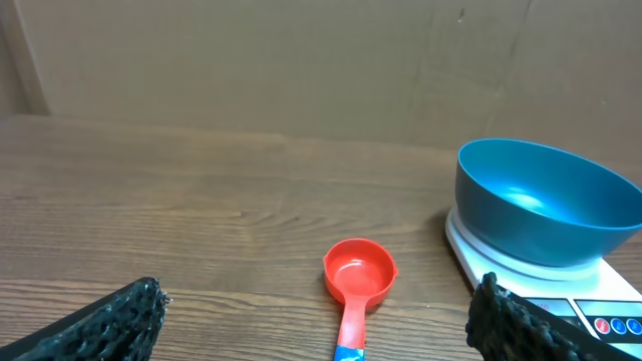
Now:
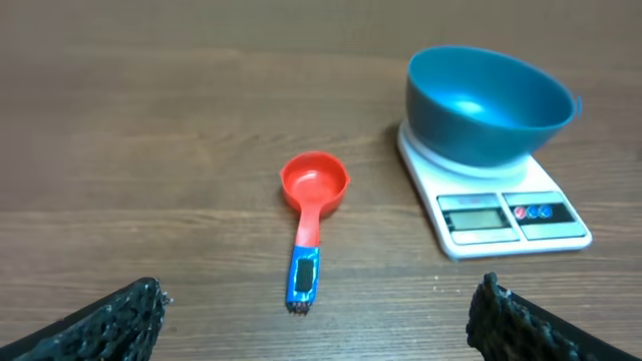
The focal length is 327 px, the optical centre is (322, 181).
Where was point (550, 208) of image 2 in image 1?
[639, 323]
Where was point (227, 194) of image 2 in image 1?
[264, 277]
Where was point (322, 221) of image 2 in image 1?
[367, 316]
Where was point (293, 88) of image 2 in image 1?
[335, 172]
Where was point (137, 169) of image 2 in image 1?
[177, 244]
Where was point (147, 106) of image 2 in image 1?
[195, 182]
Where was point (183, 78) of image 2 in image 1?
[231, 158]
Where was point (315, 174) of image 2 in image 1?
[360, 264]
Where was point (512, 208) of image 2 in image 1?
[590, 318]
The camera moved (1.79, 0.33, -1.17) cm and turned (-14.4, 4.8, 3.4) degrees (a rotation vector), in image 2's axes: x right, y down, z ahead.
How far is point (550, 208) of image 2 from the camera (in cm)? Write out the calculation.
Same point in image 1: (639, 323)
Lens distortion: small
Corrected for the turn = (639, 323) rotated by (14.4, -4.8, -3.4) degrees = (577, 212)
Disparity in x = 577 - 550 = 27 px
Pixels from centre = 577 - 322 = 255 px
Depth = (focal length · move right - pixels from centre · move ahead) / disparity = (327 · 1.79 - 255 · (-1.17)) / 27 = (585.33 - (-298.35)) / 27 = 883.68 / 27 = 32.7 cm
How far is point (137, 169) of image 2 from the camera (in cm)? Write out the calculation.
Same point in image 1: (177, 244)
Lens distortion: small
Corrected for the turn = (177, 244) rotated by (14.4, -4.8, -3.4) degrees = (148, 171)
Disparity in x = 148 - 137 = 11 px
Pixels from centre = 148 - 322 = -174 px
Depth = (focal length · move right - pixels from centre · move ahead) / disparity = (327 · 1.79 - (-174) · (-1.17)) / 11 = (585.33 - 203.58) / 11 = 381.75 / 11 = 34.7 cm
